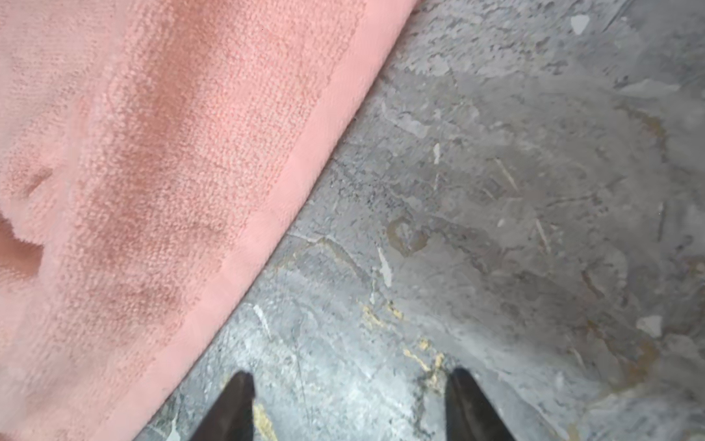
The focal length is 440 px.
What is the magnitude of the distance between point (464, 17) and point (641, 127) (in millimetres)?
63

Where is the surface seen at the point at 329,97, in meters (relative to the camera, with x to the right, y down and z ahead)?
(-0.009, -0.043, 0.158)

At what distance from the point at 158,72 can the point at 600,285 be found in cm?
16.3

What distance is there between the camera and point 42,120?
0.22 metres

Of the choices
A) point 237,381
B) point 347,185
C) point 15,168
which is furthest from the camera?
point 15,168

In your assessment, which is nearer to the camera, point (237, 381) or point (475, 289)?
point (237, 381)

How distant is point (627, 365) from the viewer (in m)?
0.14

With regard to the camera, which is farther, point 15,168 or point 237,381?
point 15,168

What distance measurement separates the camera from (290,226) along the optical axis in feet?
0.56

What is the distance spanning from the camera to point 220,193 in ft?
0.58

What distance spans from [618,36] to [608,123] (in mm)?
25

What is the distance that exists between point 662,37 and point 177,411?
21.8 centimetres

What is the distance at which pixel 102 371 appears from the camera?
20.9 cm

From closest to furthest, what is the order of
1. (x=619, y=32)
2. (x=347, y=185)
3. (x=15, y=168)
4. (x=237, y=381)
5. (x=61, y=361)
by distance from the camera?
1. (x=237, y=381)
2. (x=619, y=32)
3. (x=347, y=185)
4. (x=61, y=361)
5. (x=15, y=168)

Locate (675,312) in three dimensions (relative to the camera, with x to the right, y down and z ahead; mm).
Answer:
(91, 23, 129)

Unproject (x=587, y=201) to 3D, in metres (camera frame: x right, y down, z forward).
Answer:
(0.072, -0.006, 0.135)

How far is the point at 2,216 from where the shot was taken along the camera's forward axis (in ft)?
0.77

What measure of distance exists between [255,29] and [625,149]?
131mm

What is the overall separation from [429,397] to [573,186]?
0.08 metres

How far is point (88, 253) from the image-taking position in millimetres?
177

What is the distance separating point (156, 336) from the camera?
0.648ft

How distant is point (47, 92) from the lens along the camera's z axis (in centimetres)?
21.7
